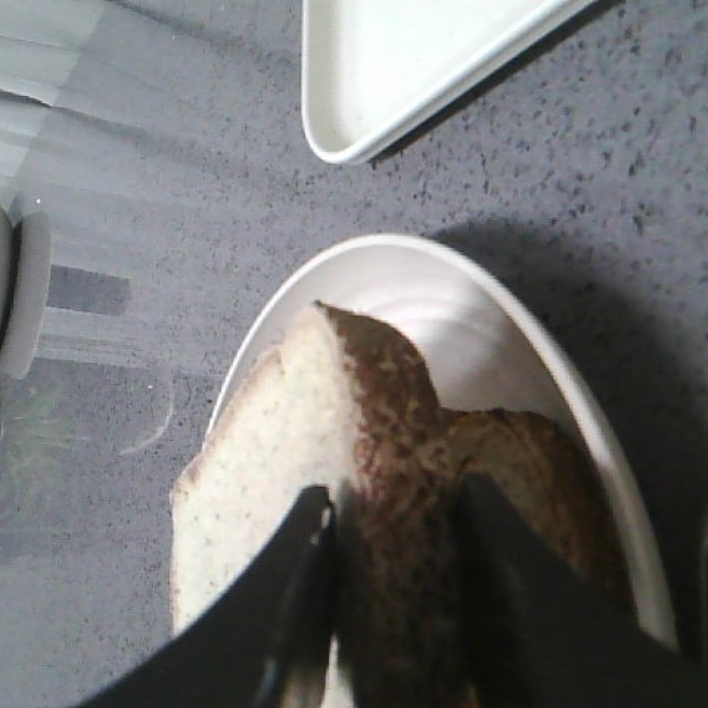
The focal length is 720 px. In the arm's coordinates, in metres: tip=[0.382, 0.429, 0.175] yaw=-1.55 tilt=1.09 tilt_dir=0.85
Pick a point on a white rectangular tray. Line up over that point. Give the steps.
White rectangular tray: pixel (385, 62)
Going straight down, the gripper lands at: (564, 535)
Offset right in the picture ≈ -0.076 m
Offset up in the picture ≈ 0.157 m
Picture right, in the arm's axes = (cos(yaw), sin(yaw)) = (cos(-1.55), sin(-1.55)) = (0.021, -1.000)
Picture up, in the arm's axes = (-sin(yaw), cos(yaw)) = (1.000, 0.021)
Move = offset right × picture right + offset up × picture up = -0.076 × (0.021, -1.000) + 0.157 × (1.000, 0.021) = (0.155, 0.079) m
New position = tip + move = (0.382, 0.429) + (0.155, 0.079) = (0.537, 0.508) m
Length of the move = √(0.155² + 0.079²) = 0.174 m
Lined up to begin with (within 0.02 m)? 0.174 ≥ 0.02, so no
